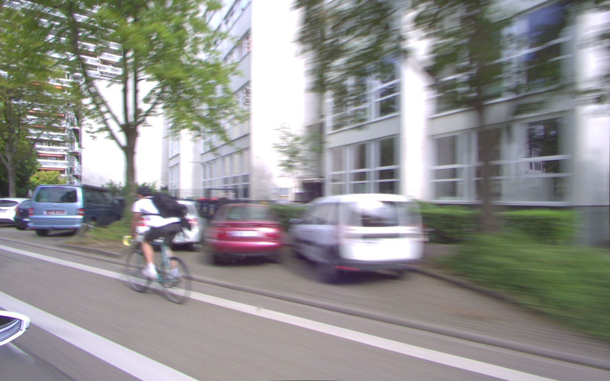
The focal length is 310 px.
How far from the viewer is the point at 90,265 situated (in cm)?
712

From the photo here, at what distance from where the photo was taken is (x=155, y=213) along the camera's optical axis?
4.59 meters

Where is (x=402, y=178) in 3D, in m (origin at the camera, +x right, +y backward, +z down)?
(4.19, -13.45, -0.75)

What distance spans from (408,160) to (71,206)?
13642mm

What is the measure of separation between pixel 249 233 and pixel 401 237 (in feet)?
10.4

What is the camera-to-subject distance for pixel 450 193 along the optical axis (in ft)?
48.1

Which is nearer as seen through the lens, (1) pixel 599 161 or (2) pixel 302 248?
(2) pixel 302 248

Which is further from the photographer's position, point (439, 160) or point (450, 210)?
point (439, 160)

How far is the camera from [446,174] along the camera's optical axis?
49.2 feet

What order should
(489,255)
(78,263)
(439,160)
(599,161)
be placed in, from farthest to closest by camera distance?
(439,160) > (599,161) > (78,263) > (489,255)

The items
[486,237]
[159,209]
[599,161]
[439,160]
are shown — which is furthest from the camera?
[439,160]

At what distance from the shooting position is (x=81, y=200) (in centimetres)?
1209

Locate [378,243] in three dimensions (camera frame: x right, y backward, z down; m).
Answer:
(1.25, -5.34, 0.78)

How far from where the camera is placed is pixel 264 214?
855cm

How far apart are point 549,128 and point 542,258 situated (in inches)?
397

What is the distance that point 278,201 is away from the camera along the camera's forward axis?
48.9ft

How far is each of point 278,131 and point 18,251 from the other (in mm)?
12776

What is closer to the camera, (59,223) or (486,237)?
(486,237)

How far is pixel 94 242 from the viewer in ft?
30.9

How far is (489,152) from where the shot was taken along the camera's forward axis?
632 cm

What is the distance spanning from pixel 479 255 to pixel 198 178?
24231 mm

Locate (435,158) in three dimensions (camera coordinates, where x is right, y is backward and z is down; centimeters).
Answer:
(591, -1422, -165)

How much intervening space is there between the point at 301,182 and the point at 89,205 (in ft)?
35.6
